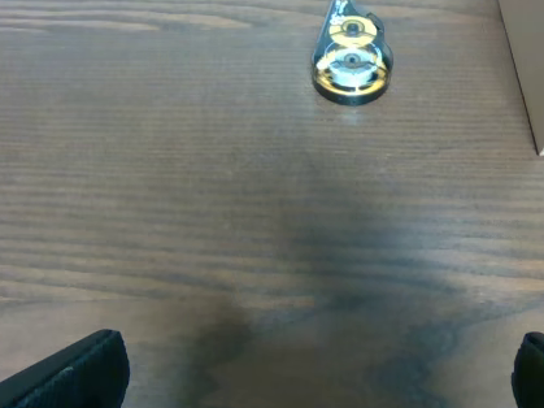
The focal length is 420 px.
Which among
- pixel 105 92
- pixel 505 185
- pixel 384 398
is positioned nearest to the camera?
pixel 384 398

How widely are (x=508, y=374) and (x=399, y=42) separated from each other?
199mm

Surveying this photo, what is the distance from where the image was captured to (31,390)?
0.071 meters

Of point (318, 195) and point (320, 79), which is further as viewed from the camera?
point (320, 79)

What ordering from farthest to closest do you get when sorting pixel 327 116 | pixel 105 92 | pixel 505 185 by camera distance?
pixel 105 92, pixel 327 116, pixel 505 185

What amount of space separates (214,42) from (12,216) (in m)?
0.153

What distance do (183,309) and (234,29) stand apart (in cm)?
18.5

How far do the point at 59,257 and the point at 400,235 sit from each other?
0.163 metres

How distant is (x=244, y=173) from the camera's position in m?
0.223

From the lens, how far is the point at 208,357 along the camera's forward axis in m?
0.179

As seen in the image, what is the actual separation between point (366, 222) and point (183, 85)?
0.140 metres

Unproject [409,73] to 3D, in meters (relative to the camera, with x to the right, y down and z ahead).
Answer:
(0.083, -0.079, 0.246)

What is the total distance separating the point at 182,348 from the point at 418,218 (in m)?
0.122

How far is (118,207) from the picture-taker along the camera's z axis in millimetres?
222

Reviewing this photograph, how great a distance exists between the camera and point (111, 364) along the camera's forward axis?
0.094 metres

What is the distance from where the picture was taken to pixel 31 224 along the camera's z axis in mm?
222

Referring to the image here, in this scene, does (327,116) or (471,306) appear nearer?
(471,306)

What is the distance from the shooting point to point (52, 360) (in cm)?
8.1

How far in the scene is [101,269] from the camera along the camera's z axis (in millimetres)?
205

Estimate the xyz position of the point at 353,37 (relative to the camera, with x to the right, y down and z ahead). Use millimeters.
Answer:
(49, -99, 246)

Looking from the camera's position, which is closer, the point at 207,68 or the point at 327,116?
the point at 327,116

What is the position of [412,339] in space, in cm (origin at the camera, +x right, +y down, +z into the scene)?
(5.9, 5.7, 17.2)

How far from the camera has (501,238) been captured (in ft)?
0.620
